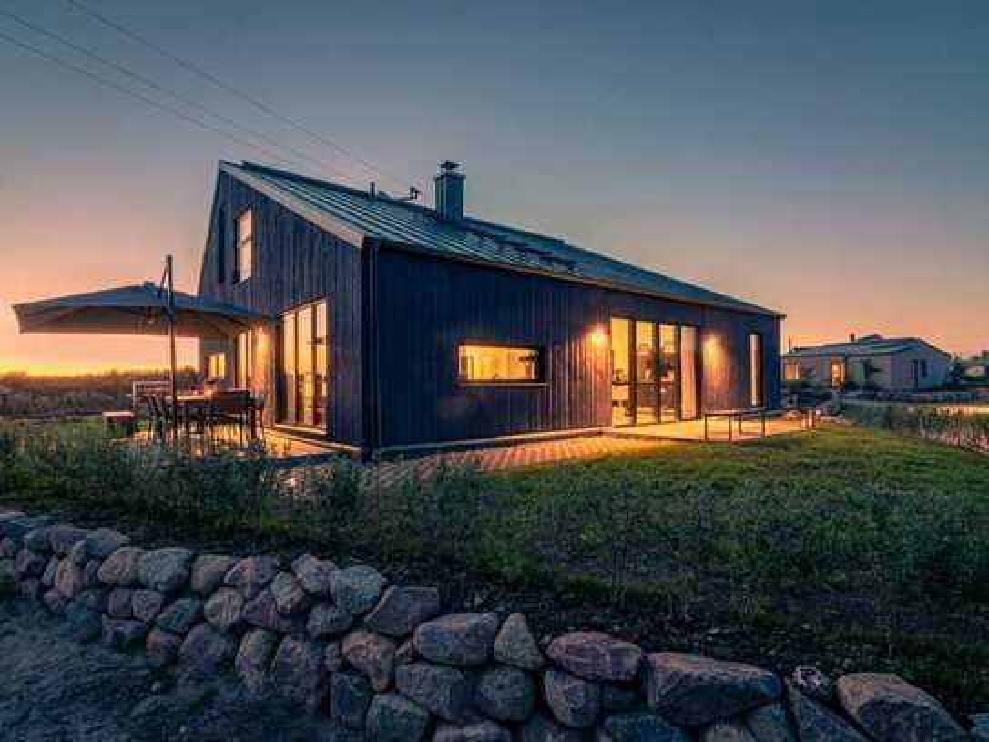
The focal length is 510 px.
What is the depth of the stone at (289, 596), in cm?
280.9
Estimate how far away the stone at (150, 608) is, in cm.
328.5
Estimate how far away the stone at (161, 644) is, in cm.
315.6
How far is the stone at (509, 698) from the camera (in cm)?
214.3
